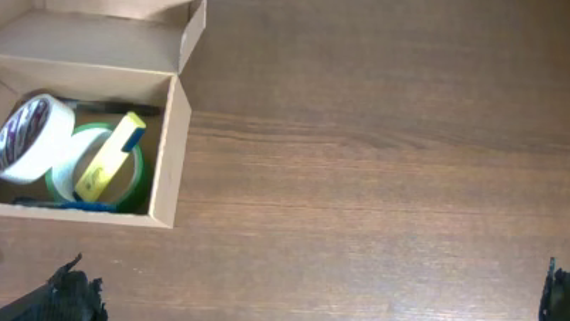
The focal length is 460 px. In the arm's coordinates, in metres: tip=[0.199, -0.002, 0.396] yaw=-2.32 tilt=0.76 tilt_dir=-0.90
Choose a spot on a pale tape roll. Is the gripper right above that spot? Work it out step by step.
Pale tape roll: at (34, 135)
Where the gripper would land: (267, 283)
Gap right in the image ~ -0.227 m
Gap up in the image ~ 0.131 m
Image right, in the arm's axes = (cos(yaw), sin(yaw)) = (cos(-2.32), sin(-2.32)) = (-0.681, -0.732)
Image up, in the arm's axes = (-sin(yaw), cos(yaw)) = (0.732, -0.681)
Move = gap right * image right + gap up * image up = -0.227 * (-0.681, -0.732) + 0.131 * (0.732, -0.681) = (0.250, 0.077) m
Target = tip + move = (0.199, -0.002) + (0.250, 0.077) = (0.449, 0.075) m
Distance to move = sqrt(0.250**2 + 0.077**2) = 0.262 m
Lined up (within 0.02 m)? 0.262 >= 0.02, so no
